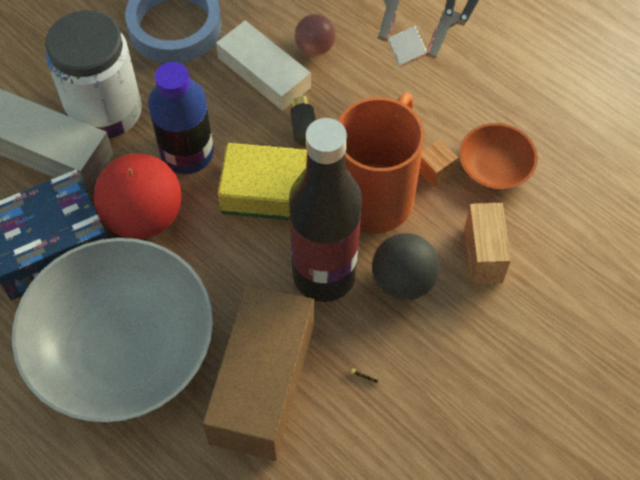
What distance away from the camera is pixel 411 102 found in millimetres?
982

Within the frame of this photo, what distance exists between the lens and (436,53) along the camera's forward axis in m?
1.00

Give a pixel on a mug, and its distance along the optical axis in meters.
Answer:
[384, 145], 1.005 meters

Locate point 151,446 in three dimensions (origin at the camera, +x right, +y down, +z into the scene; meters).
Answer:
(-0.145, 0.178, 0.906)

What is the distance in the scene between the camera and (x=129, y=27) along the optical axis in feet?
3.58

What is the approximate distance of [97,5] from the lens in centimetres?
113.7

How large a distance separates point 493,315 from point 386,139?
19.3 cm

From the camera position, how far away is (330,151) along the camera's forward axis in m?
0.78

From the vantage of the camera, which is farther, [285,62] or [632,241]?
[285,62]

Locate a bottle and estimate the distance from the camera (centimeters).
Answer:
[325, 216], 84.0 centimeters

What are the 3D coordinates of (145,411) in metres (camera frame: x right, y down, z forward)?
(-0.144, 0.142, 0.869)

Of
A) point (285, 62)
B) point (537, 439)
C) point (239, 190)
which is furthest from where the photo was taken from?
point (285, 62)

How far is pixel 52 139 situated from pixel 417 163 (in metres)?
0.35

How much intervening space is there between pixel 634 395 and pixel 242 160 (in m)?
0.42

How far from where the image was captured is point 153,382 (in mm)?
928

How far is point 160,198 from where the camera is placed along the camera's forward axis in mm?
951

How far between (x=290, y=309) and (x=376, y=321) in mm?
97

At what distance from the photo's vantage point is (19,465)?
898mm

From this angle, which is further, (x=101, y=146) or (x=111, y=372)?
(x=101, y=146)
